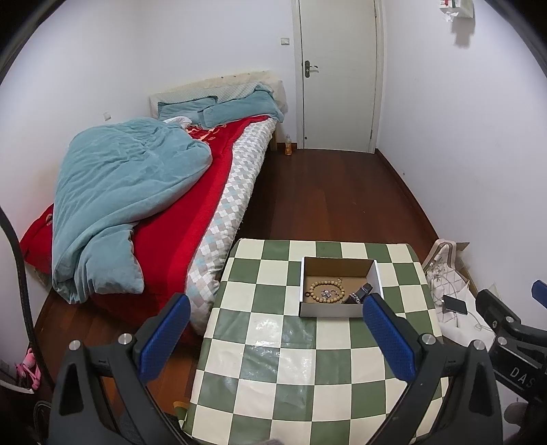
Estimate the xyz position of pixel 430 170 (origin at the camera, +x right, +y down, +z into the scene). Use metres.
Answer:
(1.110, -0.448, 1.151)

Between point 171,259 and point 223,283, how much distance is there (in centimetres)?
16.0

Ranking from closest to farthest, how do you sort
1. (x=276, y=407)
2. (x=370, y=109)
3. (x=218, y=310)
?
(x=276, y=407) < (x=218, y=310) < (x=370, y=109)

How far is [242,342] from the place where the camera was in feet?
1.346

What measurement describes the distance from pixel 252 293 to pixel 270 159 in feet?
6.213

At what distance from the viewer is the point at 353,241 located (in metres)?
1.233

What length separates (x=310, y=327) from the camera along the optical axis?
43.2 cm

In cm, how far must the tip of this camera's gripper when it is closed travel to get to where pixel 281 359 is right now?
33.8

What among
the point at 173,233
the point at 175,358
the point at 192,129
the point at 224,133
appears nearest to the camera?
the point at 173,233

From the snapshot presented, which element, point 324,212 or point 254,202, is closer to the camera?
point 324,212

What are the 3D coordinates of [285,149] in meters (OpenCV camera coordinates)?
(0.116, -0.934, 2.210)

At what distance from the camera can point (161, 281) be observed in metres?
0.490

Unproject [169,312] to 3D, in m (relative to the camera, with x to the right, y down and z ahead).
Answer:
(-0.052, 0.039, 0.088)

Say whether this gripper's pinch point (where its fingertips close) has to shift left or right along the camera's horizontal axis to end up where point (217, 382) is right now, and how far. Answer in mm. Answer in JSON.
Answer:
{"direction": "left", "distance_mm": 119}

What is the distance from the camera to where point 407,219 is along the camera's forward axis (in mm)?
1359

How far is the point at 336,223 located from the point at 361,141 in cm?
143.6

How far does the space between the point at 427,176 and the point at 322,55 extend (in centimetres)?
156.9

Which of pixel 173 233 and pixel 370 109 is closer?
pixel 173 233

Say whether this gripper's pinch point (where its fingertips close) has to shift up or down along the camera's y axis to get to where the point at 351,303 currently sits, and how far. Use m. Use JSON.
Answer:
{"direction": "down", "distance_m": 0.122}

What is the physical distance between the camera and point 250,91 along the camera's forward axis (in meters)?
1.804

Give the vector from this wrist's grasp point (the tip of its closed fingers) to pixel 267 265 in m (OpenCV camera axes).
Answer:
(-0.022, 0.054, 0.439)

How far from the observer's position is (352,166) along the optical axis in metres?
2.001

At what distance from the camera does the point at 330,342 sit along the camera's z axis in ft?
1.317

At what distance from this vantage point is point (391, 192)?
1631mm

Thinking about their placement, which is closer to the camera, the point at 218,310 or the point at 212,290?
the point at 218,310

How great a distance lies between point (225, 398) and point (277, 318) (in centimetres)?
22.0

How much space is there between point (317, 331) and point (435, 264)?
728 mm
